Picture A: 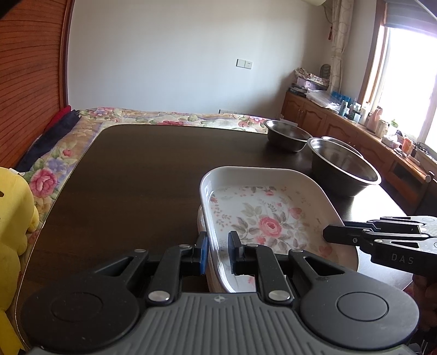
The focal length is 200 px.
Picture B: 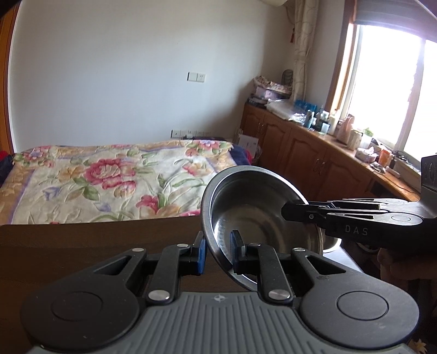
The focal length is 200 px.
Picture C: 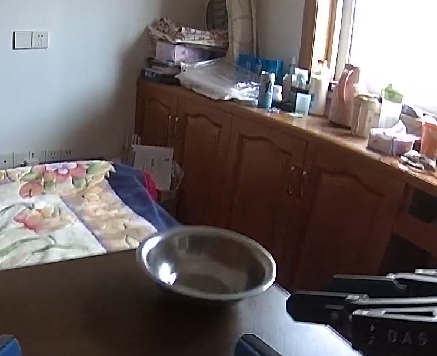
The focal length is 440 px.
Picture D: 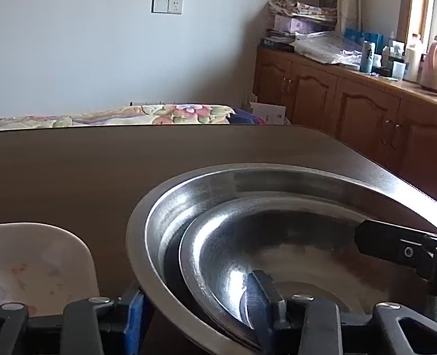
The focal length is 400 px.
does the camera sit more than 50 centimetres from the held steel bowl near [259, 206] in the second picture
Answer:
no
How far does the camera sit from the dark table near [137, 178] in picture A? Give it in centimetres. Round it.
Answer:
27
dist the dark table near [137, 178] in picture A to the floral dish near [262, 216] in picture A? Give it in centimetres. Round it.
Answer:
18
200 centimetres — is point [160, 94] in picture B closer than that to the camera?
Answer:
yes
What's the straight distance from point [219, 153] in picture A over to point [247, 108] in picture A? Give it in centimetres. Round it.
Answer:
195
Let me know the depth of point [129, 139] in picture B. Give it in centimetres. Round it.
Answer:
174
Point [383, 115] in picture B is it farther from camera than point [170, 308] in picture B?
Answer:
yes
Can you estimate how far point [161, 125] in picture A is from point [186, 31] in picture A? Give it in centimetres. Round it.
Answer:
170
